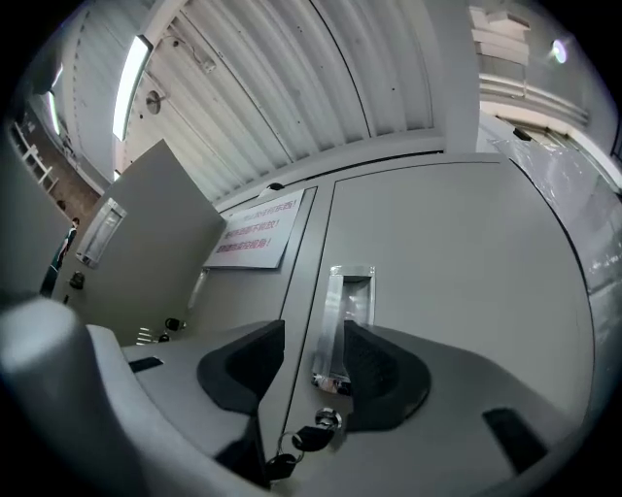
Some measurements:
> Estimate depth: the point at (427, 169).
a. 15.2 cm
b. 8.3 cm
a.
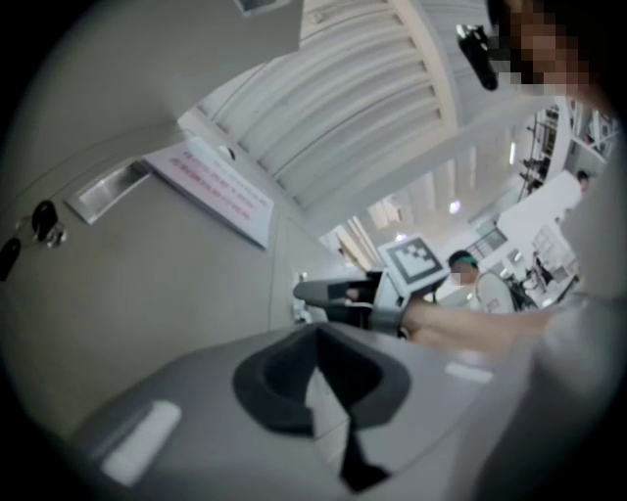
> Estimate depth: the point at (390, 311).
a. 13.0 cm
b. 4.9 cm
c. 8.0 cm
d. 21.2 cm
a.
